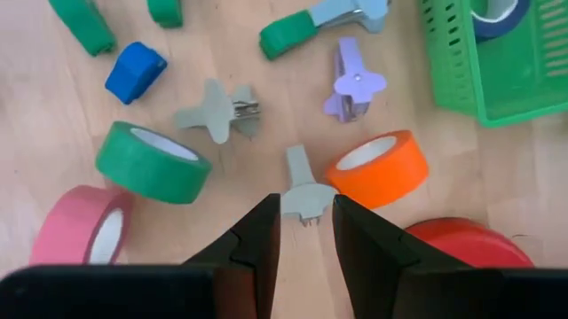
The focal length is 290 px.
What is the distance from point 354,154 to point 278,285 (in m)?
0.118

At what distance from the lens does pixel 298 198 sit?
0.177 m

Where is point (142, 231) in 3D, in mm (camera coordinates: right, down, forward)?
(-103, 53, 209)

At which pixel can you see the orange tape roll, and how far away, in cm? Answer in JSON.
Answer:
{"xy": [378, 168], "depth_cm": 16.3}

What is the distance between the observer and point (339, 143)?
217 mm

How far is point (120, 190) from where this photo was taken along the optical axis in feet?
0.672

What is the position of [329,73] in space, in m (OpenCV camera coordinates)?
(0.034, -0.063, 0.210)

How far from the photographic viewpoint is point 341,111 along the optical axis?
8.18 inches

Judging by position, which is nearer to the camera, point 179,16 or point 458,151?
point 179,16

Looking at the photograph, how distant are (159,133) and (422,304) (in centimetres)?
18.9

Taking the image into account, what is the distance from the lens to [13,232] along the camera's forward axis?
0.200 metres

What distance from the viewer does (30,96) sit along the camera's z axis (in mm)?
191

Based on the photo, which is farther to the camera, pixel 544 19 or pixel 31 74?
pixel 544 19

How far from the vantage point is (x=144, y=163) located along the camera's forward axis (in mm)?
147

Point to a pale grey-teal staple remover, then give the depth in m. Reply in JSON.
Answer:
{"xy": [304, 191], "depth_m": 0.179}

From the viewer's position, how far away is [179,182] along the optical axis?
156mm

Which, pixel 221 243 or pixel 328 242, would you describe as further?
pixel 328 242

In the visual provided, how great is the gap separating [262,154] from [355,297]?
0.141 meters

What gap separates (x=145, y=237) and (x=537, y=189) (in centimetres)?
31.7

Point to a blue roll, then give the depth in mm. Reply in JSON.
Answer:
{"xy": [494, 20], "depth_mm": 197}
